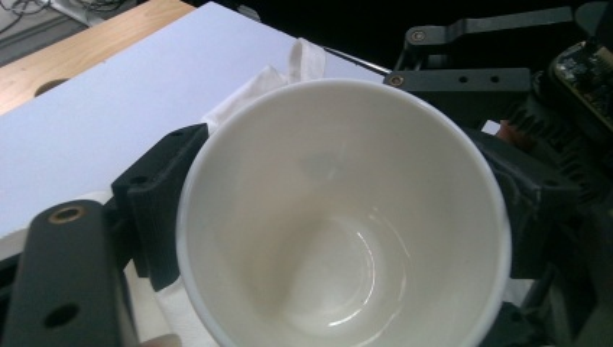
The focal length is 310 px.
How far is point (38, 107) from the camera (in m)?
0.315
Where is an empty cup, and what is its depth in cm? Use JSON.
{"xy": [340, 239], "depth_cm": 12.1}
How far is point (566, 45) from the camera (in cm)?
11.0
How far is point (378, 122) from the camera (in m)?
0.097
